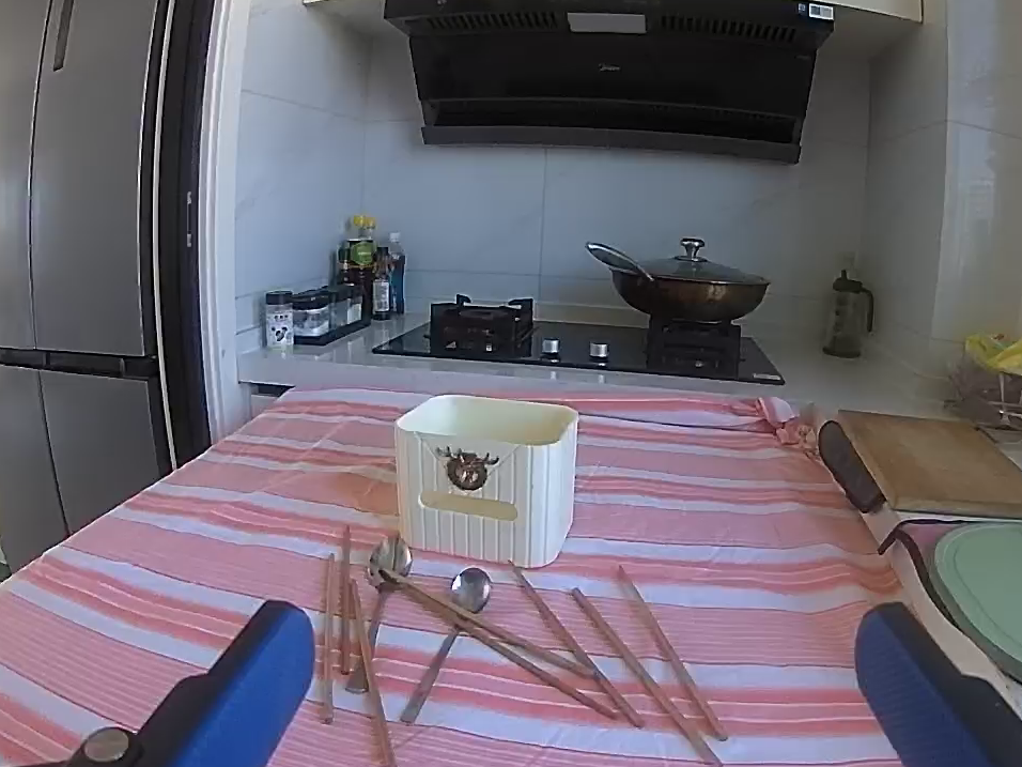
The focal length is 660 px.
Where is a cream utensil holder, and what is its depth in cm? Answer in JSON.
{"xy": [483, 469], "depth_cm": 59.1}
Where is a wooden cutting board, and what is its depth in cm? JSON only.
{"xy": [928, 463], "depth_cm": 70.6}
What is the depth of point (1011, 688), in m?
0.343
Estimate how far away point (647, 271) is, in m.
1.172
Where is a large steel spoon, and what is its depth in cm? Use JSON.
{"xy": [471, 588], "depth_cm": 54.6}
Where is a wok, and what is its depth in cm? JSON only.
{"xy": [674, 290], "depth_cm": 119.0}
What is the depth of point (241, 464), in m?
0.792
